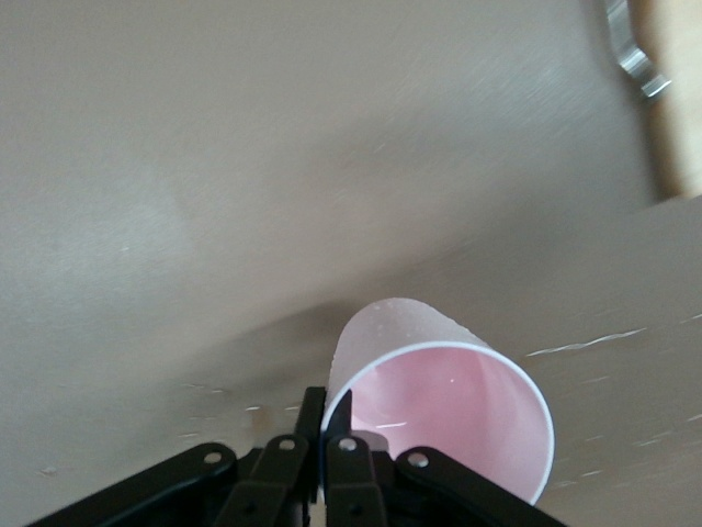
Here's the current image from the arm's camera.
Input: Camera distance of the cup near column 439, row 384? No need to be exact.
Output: Roughly 0.20 m.
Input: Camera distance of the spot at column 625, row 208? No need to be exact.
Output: Roughly 0.26 m.
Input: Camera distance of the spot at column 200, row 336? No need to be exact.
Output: Roughly 0.25 m.
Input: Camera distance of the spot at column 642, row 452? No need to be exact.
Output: Roughly 0.29 m.
